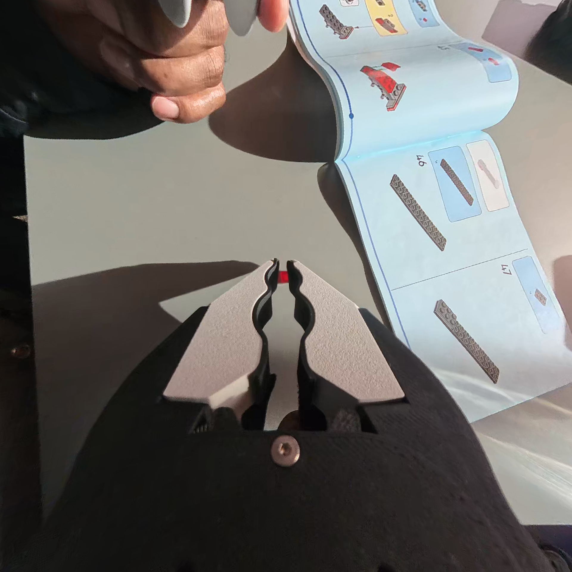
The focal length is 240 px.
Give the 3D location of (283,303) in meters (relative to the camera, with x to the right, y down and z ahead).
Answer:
(-0.002, 0.012, 0.158)

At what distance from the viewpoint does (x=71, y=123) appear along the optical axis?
0.166m

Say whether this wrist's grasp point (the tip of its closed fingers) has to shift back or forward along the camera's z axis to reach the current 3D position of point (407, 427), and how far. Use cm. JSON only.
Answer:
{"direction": "back", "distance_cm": 9.4}

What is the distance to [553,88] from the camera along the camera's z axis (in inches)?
8.22

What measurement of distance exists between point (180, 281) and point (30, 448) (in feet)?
0.403

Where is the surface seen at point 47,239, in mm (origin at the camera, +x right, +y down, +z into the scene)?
(-149, -29, 150)

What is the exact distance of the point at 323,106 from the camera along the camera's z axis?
0.606ft

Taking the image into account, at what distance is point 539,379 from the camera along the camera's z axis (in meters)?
0.164

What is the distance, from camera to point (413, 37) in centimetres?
19.5

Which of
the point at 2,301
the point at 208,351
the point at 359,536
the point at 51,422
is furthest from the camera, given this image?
the point at 2,301

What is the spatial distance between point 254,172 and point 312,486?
0.573ft

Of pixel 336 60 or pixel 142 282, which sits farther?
pixel 336 60

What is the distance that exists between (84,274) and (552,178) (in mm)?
352

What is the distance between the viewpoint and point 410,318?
163mm

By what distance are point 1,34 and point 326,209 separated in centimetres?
20.0

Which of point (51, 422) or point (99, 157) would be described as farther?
point (99, 157)

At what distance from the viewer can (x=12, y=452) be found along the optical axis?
0.132 metres

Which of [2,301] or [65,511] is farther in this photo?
[2,301]

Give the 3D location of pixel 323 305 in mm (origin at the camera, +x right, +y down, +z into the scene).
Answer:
(15, 8, 98)

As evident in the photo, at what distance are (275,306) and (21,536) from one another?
0.584 feet

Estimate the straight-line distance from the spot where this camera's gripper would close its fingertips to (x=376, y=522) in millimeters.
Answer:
126

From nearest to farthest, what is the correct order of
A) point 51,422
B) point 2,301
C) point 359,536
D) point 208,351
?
point 359,536 < point 208,351 < point 51,422 < point 2,301

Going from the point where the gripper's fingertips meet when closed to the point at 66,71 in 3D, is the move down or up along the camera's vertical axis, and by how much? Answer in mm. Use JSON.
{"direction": "up", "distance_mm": 112}

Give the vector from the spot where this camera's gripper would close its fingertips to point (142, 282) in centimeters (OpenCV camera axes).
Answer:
(-8.9, 1.3, -0.1)

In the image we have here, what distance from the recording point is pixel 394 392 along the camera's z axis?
0.220ft

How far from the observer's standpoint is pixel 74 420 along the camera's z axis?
0.446 feet

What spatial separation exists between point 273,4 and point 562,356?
0.867 feet
